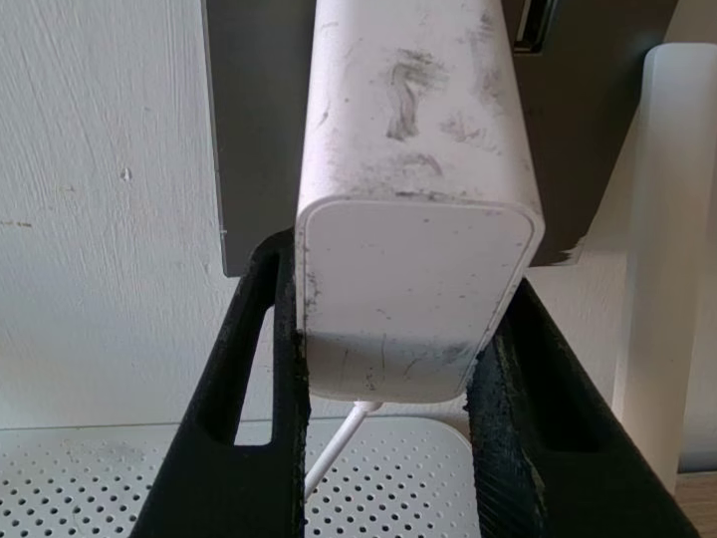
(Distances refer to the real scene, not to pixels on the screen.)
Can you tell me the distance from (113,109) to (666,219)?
4.70 inches

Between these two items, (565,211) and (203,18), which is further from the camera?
(565,211)

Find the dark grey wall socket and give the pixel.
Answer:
[252, 63]

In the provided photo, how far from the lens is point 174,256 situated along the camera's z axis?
0.17 metres

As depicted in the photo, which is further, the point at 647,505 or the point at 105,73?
the point at 105,73

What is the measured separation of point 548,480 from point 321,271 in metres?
0.04

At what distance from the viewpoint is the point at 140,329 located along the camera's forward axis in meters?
0.18

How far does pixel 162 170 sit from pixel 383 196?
0.281 feet

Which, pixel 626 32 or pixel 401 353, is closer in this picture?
pixel 401 353

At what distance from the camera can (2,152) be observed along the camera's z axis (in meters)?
0.14

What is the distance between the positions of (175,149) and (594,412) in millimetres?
105

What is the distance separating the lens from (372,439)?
21.0 cm

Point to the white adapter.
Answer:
(417, 161)

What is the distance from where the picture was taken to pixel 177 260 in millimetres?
166

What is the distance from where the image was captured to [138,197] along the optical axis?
0.502 feet

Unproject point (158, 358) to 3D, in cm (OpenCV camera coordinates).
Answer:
(-6.0, 2.7, 19.0)

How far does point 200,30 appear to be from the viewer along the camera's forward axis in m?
0.13

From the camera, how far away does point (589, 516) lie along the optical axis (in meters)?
0.07

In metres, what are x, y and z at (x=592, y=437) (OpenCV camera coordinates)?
(0.029, 0.021, 0.082)
